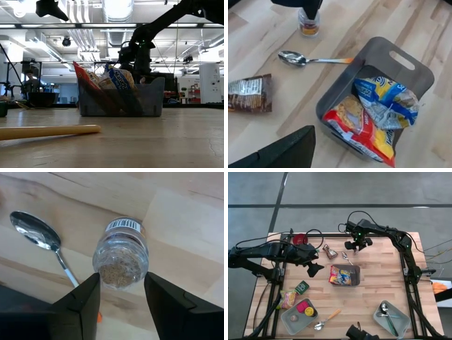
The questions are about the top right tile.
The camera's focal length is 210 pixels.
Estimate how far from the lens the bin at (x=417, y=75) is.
40.5 centimeters
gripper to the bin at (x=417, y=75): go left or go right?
right
